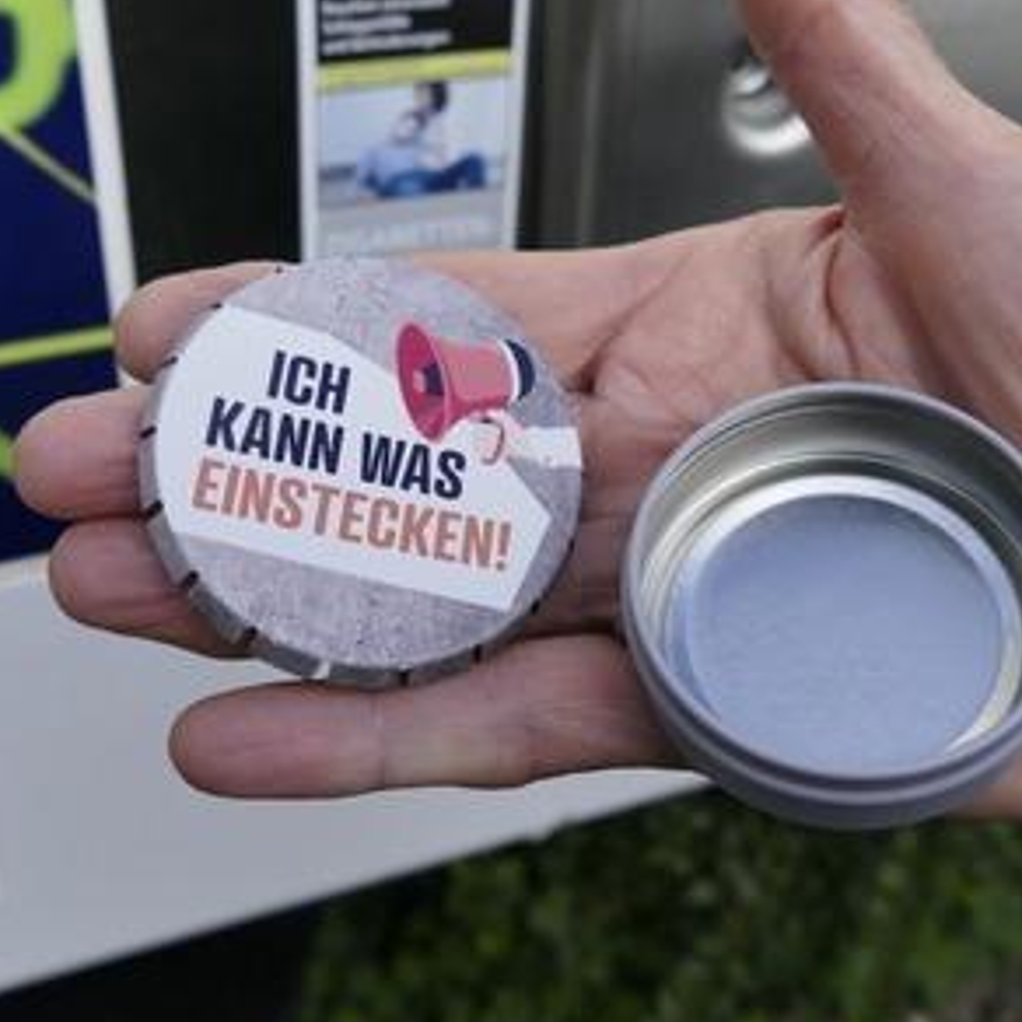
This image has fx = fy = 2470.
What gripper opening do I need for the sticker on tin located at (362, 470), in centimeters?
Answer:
5.7 centimeters.
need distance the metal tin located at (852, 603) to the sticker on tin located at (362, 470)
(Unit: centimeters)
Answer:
6.8 centimeters.
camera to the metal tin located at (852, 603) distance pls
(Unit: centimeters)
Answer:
33.0 centimeters.
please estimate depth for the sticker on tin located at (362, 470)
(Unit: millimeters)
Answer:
322 millimeters.
